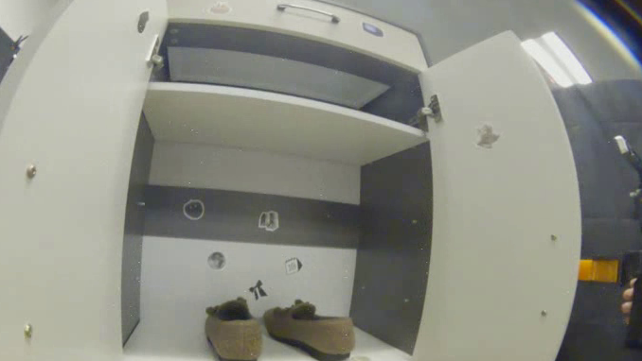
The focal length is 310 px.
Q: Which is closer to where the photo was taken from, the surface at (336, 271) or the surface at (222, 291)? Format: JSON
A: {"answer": "surface at (222, 291)"}
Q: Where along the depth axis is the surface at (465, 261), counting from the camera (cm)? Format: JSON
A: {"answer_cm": 46.8}
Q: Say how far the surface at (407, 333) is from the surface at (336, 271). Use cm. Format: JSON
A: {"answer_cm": 25.2}
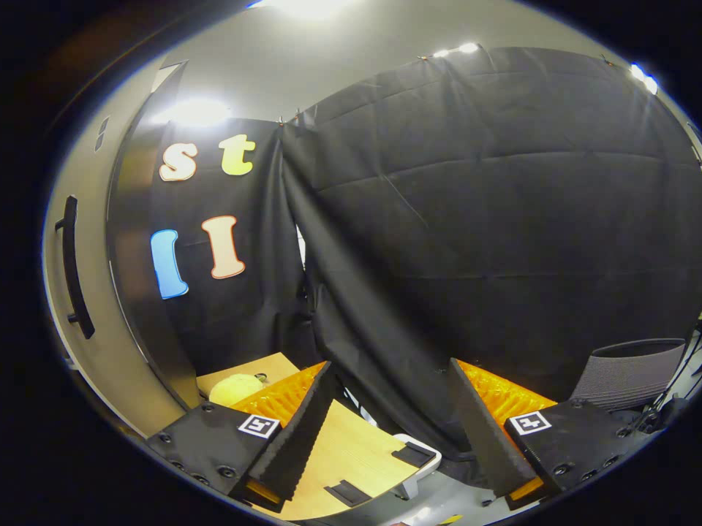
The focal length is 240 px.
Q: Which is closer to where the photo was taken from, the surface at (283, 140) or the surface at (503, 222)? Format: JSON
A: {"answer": "surface at (503, 222)"}
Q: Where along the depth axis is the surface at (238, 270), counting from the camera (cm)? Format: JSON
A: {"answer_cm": 98.9}
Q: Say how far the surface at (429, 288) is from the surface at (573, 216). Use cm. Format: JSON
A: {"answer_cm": 46.8}
